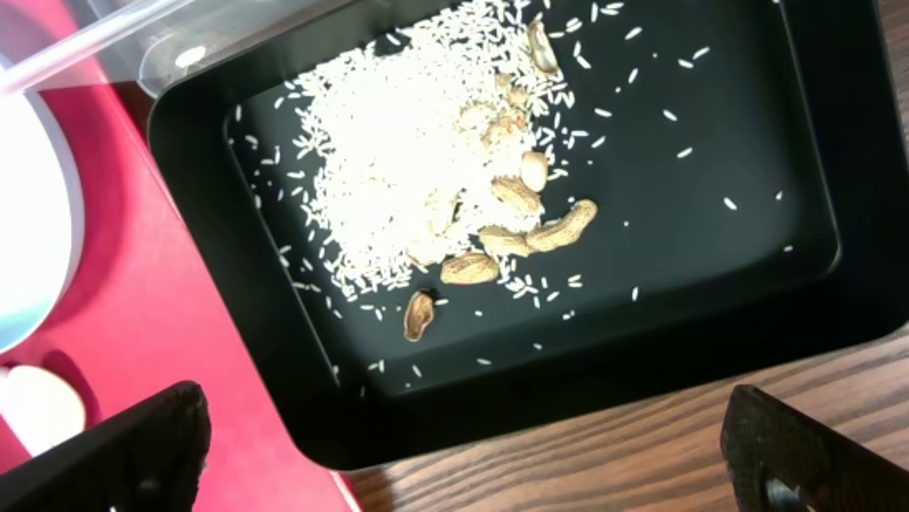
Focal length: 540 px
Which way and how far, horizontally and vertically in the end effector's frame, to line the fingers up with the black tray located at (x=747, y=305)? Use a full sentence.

Aligning the claw with the black tray located at (x=747, y=305) in the gripper's own frame takes 126mm to the right and 67mm down.

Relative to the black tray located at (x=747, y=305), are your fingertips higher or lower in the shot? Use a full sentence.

In the shot, the fingertips appear lower than the black tray located at (x=747, y=305).

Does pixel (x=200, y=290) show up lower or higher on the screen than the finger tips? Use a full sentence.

Pixel (x=200, y=290) is higher in the shot.

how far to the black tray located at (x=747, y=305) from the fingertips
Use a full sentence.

The black tray located at (x=747, y=305) sits 194mm from the gripper's fingertips.

